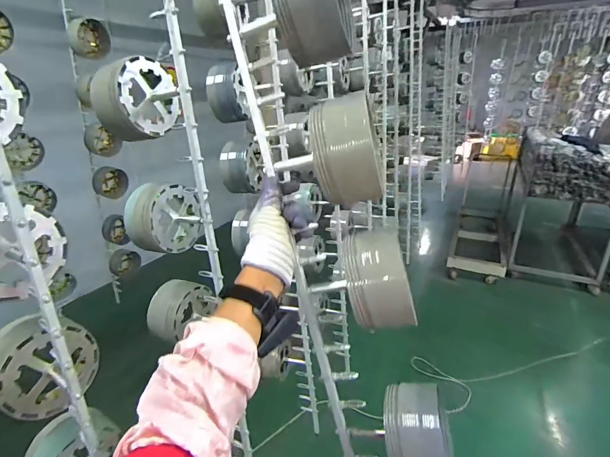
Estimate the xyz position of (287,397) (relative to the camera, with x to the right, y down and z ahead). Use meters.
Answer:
(-0.089, 0.803, 1.689)

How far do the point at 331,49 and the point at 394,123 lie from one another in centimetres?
147.9

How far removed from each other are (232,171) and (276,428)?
1.316 m

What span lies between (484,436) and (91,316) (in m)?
2.116

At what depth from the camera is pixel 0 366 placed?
0.432 m

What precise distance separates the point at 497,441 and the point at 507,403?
19.5 cm

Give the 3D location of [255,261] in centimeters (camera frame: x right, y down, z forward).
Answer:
(-6.7, 4.4, 46.6)

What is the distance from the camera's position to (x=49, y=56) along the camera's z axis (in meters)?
1.569

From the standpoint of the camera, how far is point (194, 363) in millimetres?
393

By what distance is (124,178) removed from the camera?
1.582 meters

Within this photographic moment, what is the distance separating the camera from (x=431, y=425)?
46.8 centimetres

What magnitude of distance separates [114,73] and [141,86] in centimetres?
4.7

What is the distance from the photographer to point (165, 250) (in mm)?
655

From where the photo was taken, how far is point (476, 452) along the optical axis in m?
1.866

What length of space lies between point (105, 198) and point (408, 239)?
173.3 centimetres

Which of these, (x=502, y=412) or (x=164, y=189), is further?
(x=502, y=412)

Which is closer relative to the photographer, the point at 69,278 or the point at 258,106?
the point at 258,106

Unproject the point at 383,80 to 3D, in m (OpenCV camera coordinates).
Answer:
(0.348, -0.667, 1.640)

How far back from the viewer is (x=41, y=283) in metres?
0.384

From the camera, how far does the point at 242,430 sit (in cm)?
78.7

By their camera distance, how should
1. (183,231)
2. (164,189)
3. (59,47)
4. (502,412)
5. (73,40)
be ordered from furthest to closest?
(502,412) > (59,47) > (73,40) > (183,231) > (164,189)

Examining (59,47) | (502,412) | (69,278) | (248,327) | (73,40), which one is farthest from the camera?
(502,412)

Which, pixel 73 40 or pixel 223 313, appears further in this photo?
pixel 73 40
